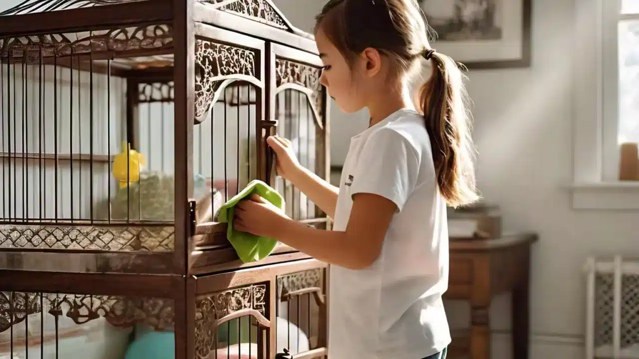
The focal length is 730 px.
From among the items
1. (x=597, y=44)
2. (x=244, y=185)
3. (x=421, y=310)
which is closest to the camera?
(x=421, y=310)

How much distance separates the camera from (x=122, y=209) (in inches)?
63.0

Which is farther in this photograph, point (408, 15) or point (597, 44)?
point (597, 44)

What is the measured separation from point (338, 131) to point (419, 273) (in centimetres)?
148

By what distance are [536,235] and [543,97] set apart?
18.5 inches

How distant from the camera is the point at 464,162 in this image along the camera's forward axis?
131cm

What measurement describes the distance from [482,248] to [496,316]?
0.53 metres

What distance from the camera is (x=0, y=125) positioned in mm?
1608

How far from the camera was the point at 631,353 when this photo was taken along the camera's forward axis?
228 cm

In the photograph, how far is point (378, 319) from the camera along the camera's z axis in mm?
1203

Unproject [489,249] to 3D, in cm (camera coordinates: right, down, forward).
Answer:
(49, 20, 212)

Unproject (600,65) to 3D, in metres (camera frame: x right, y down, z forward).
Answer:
(0.94, -0.38, 2.43)

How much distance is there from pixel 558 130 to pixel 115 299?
1705 millimetres

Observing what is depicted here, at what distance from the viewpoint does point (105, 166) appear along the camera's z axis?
1.70 m

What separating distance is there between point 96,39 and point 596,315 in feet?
5.98

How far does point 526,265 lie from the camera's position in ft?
7.98

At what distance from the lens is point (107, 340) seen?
55.7 inches

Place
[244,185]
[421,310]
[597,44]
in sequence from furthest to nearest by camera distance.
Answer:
[597,44] > [244,185] > [421,310]

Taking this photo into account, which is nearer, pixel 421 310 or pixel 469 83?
pixel 421 310

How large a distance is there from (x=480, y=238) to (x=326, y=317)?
71 centimetres

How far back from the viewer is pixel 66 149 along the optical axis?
5.72 ft

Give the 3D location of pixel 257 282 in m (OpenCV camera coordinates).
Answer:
(-0.12, 0.20, 1.39)

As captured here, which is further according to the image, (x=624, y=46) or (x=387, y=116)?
(x=624, y=46)
